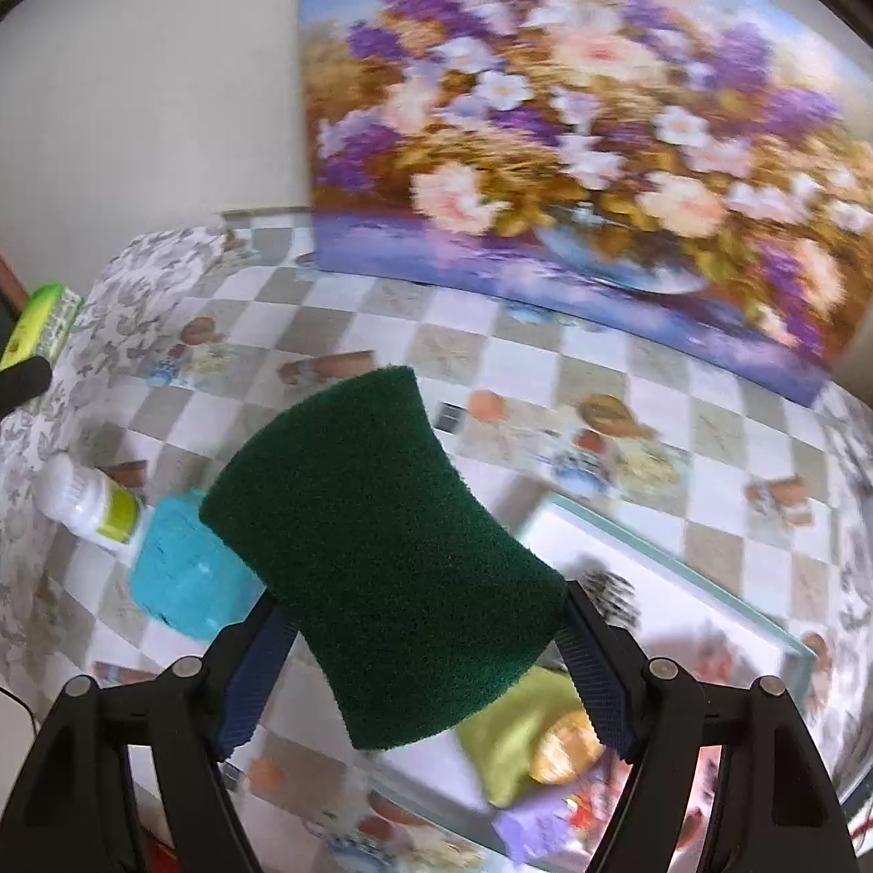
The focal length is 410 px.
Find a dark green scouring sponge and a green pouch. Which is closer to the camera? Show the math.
Dark green scouring sponge: pixel (380, 558), depth ≈ 9.7 cm
Green pouch: pixel (524, 732), depth ≈ 19.7 cm
Compare the depths: 9.7 < 19.7
Answer: dark green scouring sponge
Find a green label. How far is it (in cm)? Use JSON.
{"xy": [119, 515], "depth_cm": 27.6}
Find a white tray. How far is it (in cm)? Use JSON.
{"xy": [675, 571], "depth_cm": 25.1}
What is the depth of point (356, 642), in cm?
9.4
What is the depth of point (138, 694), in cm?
6.2
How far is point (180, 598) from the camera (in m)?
0.202
